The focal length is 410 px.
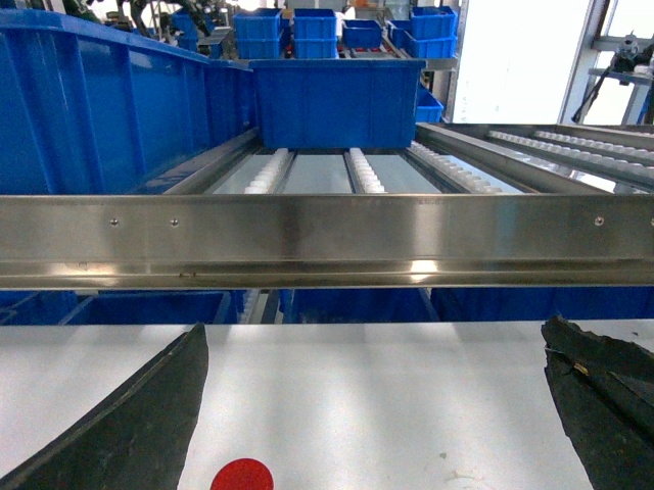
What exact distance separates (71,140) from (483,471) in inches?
18.06

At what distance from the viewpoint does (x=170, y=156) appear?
1.972 feet

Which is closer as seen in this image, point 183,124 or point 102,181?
point 102,181

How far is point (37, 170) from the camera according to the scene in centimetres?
37.5

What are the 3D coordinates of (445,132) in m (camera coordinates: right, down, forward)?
(0.266, -0.298, 1.002)

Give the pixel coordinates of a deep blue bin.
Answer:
(337,97)

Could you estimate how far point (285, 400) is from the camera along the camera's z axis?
1.302 ft

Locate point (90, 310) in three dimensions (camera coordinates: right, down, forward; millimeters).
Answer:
(-586, 135, 985)

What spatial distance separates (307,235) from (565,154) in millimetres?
749

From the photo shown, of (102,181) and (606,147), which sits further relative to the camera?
(606,147)

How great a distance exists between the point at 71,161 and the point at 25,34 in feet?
0.339

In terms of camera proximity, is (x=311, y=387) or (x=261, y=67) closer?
(x=311, y=387)

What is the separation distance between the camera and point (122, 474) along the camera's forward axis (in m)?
0.068

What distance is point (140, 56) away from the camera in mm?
491

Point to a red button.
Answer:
[242,476]

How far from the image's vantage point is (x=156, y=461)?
0.079 metres

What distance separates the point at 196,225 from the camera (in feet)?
1.258

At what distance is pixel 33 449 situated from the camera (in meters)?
0.351
